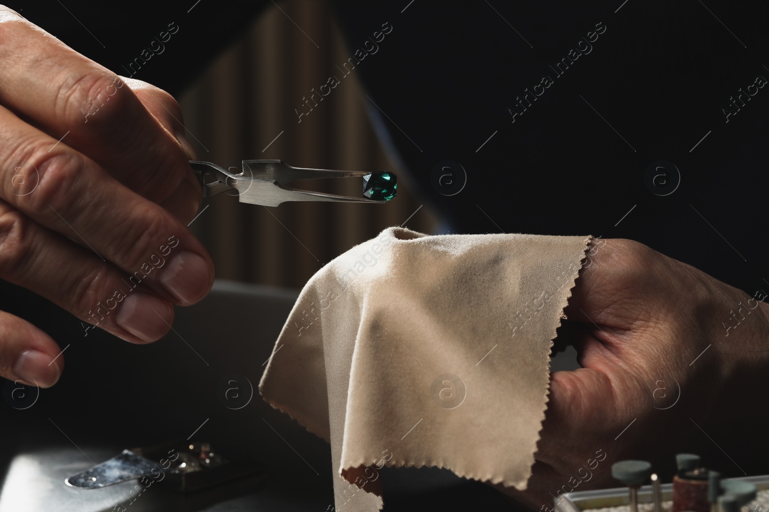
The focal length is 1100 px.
distance camera the beige polishing cloth at (426,355)
[A] 705 mm [B] 331 mm [C] 1029 mm [D] 483 mm
[B] 331 mm
